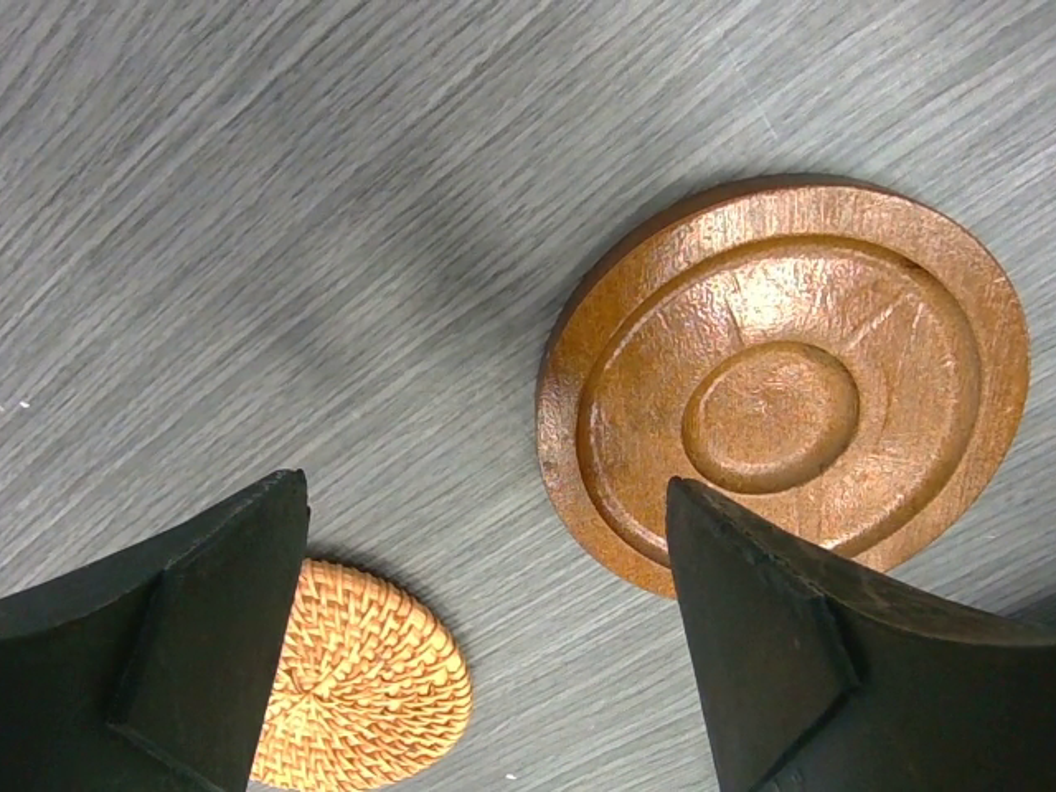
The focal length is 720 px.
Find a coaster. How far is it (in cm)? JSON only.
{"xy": [786, 383], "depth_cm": 16.5}
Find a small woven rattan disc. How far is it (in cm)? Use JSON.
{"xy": [365, 675], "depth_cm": 20.9}
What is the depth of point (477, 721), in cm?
22.8
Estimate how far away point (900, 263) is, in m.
0.145
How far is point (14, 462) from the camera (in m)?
0.184
